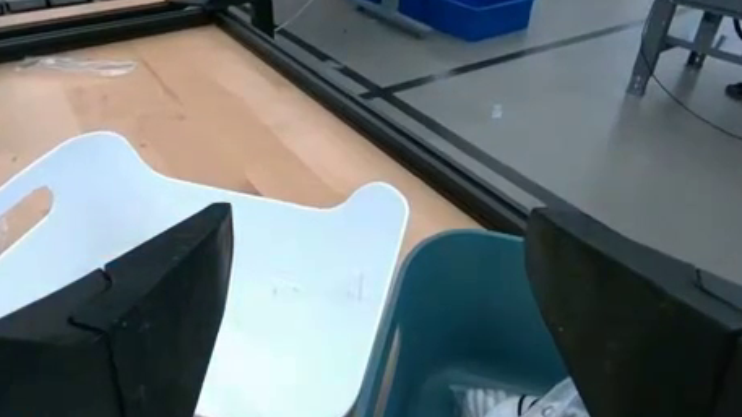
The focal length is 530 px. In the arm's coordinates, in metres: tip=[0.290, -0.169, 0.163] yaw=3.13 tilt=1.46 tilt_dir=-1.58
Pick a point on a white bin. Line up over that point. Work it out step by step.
White bin: pixel (135, 210)
Going straight down, the gripper lands: below the image
Offset right in the image ≈ -0.125 m
Offset up in the image ≈ 0.170 m
Image right, in the arm's axes = (cos(yaw), sin(yaw)) = (cos(3.13), sin(3.13)) = (-1.000, 0.012)
Image up, in the arm's axes = (-sin(yaw), cos(yaw)) = (-0.012, -1.000)
Move = offset right × image right + offset up × image up = -0.125 × (-1.000, 0.012) + 0.170 × (-0.012, -1.000) = (0.123, -0.172) m
Goal = tip + move = (0.290, -0.169) + (0.123, -0.172) = (0.413, -0.341) m
Distance to move = √(0.123² + (-0.172)²) = 0.211 m
Lined up before the move (within 0.02 m)? 0.211 ≥ 0.02, so no
